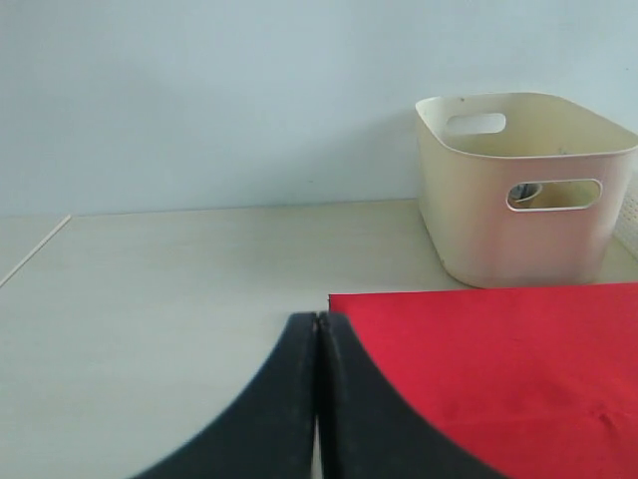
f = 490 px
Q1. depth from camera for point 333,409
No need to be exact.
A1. 8 centimetres.

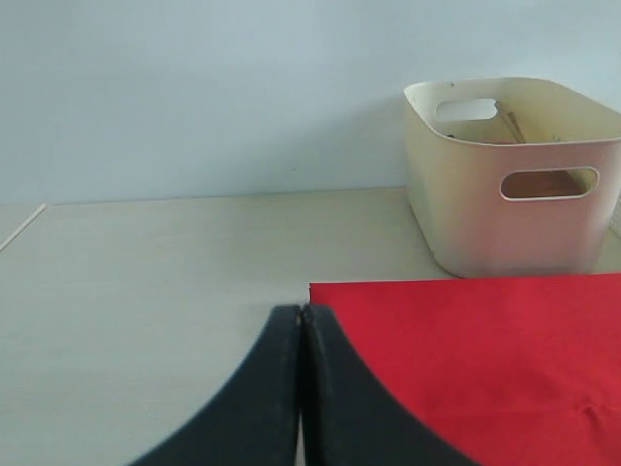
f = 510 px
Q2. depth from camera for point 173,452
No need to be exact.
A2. 6 centimetres.

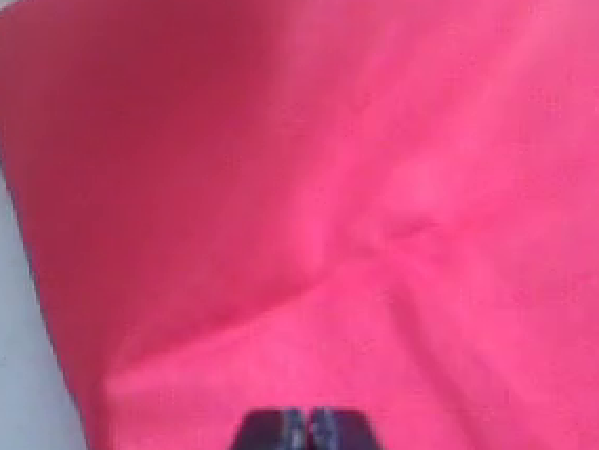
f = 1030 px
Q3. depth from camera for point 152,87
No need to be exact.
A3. 29 centimetres.

